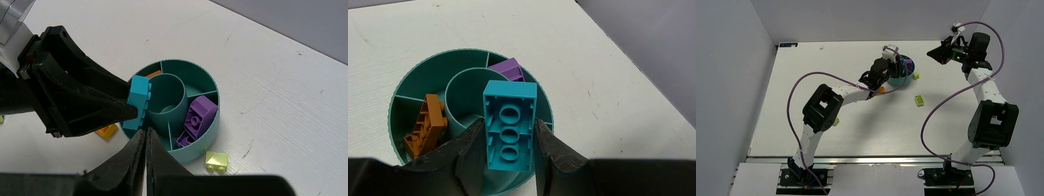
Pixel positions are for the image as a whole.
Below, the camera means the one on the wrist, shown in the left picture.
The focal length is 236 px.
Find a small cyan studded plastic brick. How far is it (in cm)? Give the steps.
Location: (139, 99)
Edge pixels: (132, 129), (143, 76)
Size in the image = √((143 - 132)² + (129 - 76)²) = 54 px
Physical size ≈ 6.7 cm
Depth = focal length · physical size / size in the image = 236 · 6.7 / 54 = 29.3 cm
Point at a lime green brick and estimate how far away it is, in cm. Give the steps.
Location: (217, 161)
Edge pixels: (205, 161), (227, 163)
Size in the image = √((227 - 205)² + (163 - 161)²) = 22 px
Physical size ≈ 3.2 cm
Depth = focal length · physical size / size in the image = 236 · 3.2 / 22 = 34.3 cm
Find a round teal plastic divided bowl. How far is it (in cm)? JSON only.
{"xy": [203, 148], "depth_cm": 34.6}
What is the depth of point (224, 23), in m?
0.497
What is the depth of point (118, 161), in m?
0.094
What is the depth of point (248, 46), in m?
0.456
